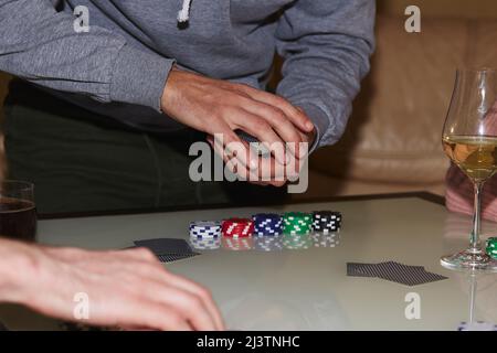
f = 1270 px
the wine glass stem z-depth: 1.52 meters
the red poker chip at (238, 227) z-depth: 1.60 meters
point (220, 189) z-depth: 2.01 meters
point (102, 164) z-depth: 1.99 meters
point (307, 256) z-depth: 1.52 meters
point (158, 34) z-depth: 1.83 meters
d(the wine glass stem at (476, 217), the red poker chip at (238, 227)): 0.30 meters
